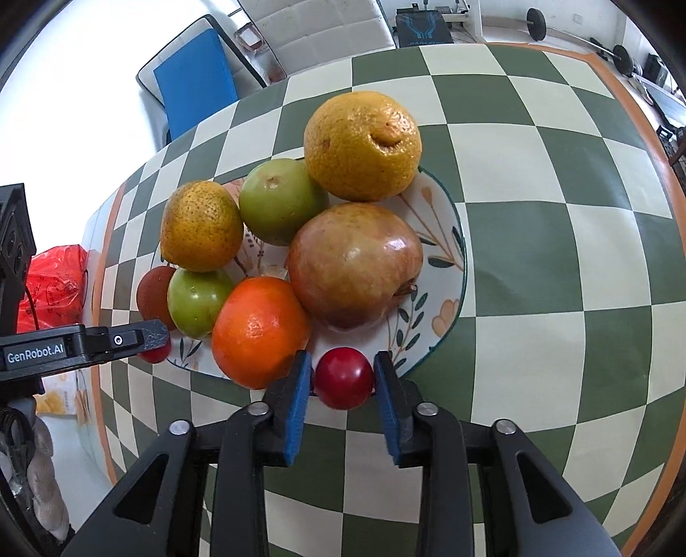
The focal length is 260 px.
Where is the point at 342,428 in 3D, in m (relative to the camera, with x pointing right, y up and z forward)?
(0.001, -0.091, 0.158)

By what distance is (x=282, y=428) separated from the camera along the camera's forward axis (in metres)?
0.067

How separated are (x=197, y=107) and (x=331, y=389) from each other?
93.5 cm

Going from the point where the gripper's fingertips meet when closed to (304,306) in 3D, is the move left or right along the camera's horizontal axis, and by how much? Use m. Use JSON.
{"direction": "left", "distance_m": 0.019}

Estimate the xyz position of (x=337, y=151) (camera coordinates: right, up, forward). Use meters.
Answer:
(-0.002, 0.060, 0.103)

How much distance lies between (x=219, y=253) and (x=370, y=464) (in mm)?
162

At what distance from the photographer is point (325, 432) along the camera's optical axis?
0.161 m

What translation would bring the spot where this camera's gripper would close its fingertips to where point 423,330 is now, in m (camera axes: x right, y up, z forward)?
(0.042, 0.016, 0.002)

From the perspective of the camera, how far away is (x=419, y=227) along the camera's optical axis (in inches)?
5.85

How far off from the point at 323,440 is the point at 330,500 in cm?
5.4

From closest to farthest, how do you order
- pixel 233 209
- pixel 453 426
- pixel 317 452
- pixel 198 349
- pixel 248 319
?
pixel 453 426 < pixel 248 319 < pixel 233 209 < pixel 317 452 < pixel 198 349

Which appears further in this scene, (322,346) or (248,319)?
(322,346)

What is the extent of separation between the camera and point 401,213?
15.6 cm

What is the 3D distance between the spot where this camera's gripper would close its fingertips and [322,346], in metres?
0.034

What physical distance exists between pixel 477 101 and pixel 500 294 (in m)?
0.166

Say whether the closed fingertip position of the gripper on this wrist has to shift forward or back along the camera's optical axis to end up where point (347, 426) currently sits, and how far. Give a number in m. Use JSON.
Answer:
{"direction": "forward", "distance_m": 0.028}

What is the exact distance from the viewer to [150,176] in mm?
323

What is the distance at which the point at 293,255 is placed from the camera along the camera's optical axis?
0.395 feet

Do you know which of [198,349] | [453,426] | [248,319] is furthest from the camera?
[198,349]

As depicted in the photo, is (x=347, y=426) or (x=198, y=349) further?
(x=198, y=349)

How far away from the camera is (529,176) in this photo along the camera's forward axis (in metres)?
0.138

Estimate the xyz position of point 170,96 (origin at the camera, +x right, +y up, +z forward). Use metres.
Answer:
(-0.588, 0.674, 0.580)

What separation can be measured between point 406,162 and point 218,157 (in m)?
0.244

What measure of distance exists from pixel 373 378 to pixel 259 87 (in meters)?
1.041

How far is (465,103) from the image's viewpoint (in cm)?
16.2

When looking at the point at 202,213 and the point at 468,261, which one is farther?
the point at 468,261

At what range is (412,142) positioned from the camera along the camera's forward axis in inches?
4.09
